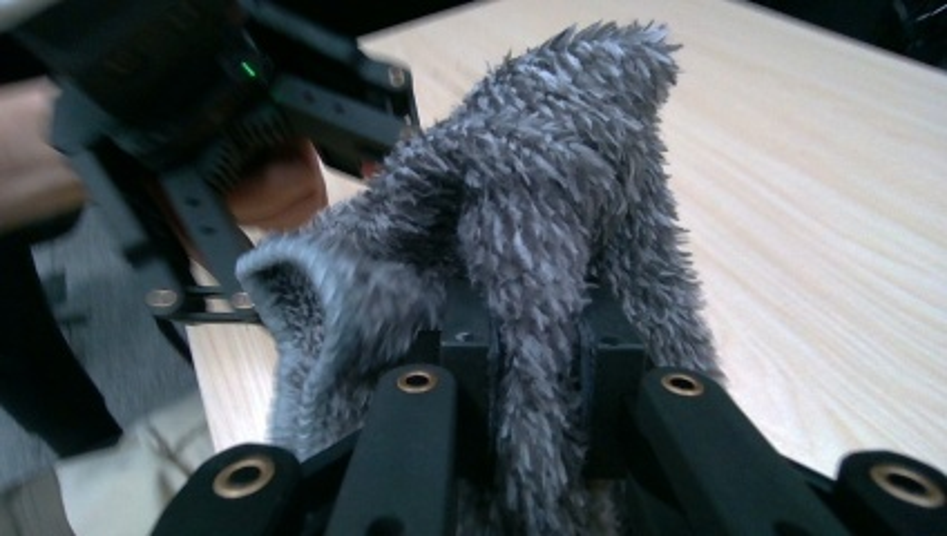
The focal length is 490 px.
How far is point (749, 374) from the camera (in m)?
0.239
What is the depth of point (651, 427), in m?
0.064
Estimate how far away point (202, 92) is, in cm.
15.4
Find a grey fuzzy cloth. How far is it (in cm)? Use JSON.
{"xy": [517, 202], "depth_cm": 8.2}
